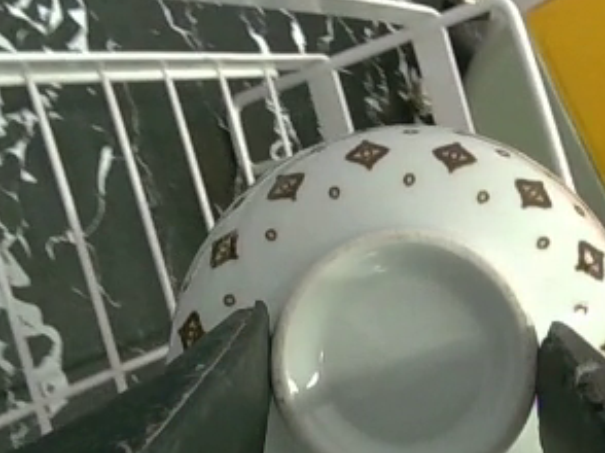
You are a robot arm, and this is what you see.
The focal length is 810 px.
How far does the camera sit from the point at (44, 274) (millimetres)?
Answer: 277 mm
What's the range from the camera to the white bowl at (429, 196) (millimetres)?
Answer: 160 mm
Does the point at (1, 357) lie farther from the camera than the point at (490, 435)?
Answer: Yes
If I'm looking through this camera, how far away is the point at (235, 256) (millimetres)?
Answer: 169 mm
